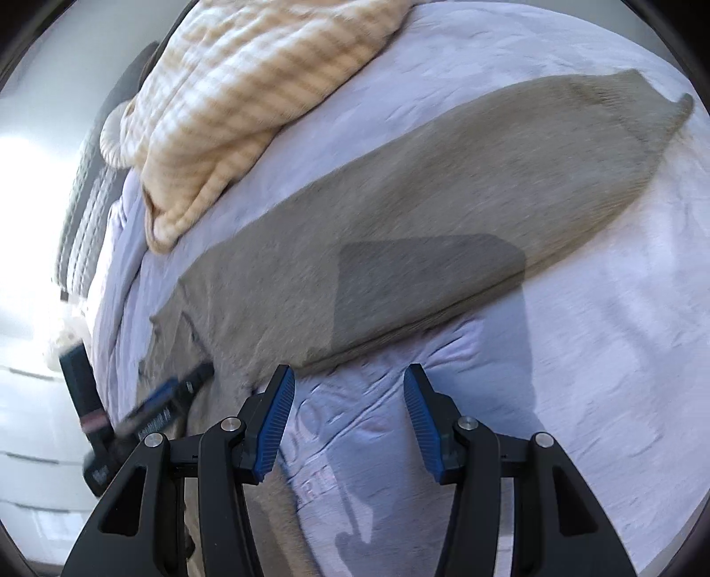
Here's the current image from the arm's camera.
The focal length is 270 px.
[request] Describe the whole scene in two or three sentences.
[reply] A grey-brown long-sleeved garment lies on a pale, wrinkled cloth surface, with one sleeve stretched out towards the upper right. A cream and tan striped or checked fabric is bunched up near the top, and something grey with a textured surface stands behind it at the left. Two black gripper fingers with blue ridged inner pads reach in from the bottom, and a black device is at the lower left.
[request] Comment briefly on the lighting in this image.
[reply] Bright light washes out the left side, while distinct shadows fall across the garment and the pale cloth.
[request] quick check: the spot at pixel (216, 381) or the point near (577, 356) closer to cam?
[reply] point near (577, 356)
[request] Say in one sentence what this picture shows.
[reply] A wide-angle view past a black and blue gripper shows a grey-brown garment spread on a pale cloth surface beside a bunched-up cream and tan fabric.
